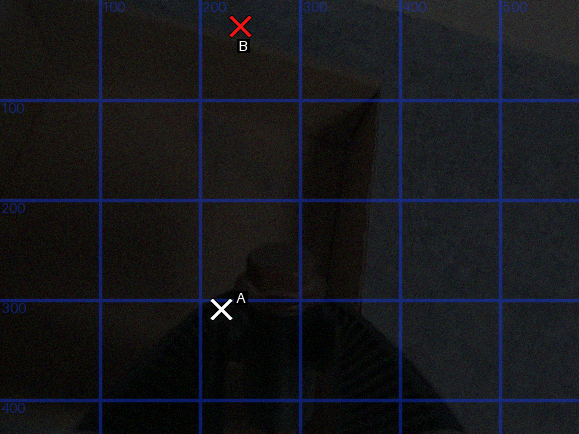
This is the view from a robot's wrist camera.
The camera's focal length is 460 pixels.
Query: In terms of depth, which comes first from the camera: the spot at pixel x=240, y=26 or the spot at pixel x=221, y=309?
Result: That would be the spot at pixel x=221, y=309.
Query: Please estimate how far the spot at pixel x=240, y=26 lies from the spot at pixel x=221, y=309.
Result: About 21.7 centimeters.
